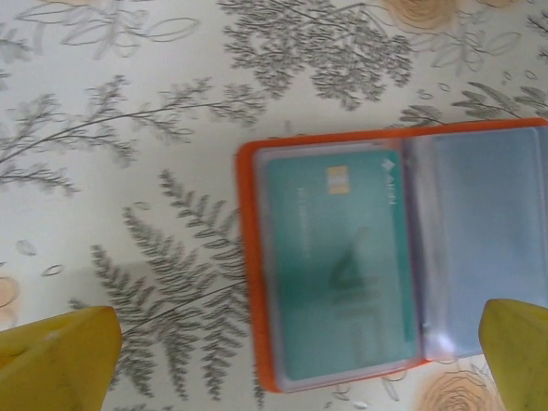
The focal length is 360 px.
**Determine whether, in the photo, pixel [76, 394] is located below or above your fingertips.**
below

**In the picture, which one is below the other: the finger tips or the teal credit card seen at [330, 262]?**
the finger tips

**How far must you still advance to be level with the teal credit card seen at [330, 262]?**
4.5 cm

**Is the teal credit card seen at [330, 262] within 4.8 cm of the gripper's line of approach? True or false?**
true

